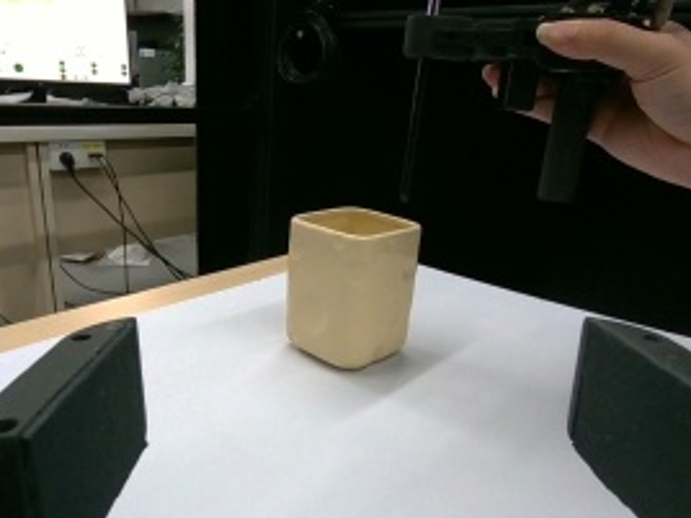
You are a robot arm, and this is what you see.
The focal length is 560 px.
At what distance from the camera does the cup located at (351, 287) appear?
406 mm

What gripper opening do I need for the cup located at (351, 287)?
100 mm

